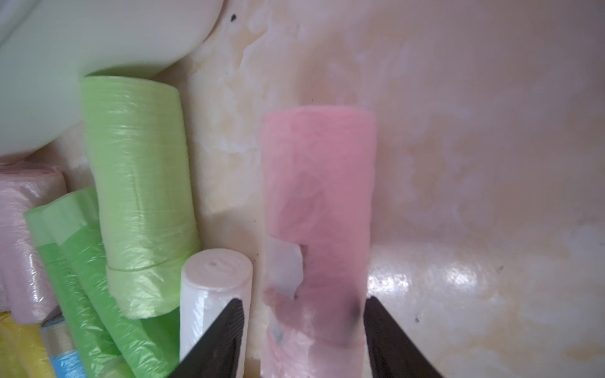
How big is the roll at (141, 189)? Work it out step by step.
Physical size ≈ 13.1 cm
Opposite edges: (126, 77), (159, 314)
Size in the image = √((159 − 126)² + (314 − 77)²) = 239 px
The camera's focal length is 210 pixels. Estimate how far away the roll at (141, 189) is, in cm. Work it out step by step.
Depth = focal length × physical size ÷ size in the image = 210 × 13.1 ÷ 239 = 11.5 cm
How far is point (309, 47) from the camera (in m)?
0.116
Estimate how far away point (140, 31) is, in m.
0.097
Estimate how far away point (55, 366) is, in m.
0.193
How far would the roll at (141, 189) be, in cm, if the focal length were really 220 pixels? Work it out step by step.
Depth = focal length × physical size ÷ size in the image = 220 × 13.1 ÷ 239 = 12.1 cm
